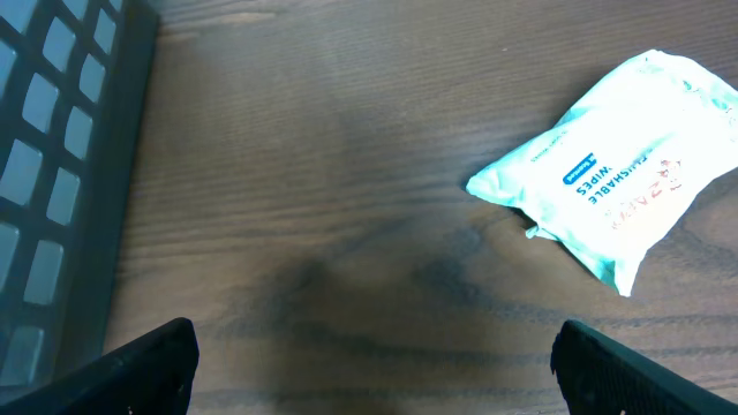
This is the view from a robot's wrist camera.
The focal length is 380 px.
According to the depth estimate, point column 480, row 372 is 16.8 cm from the camera.
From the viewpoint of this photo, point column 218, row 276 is 20.4 cm away.
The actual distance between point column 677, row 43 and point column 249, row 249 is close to 27.5 cm.
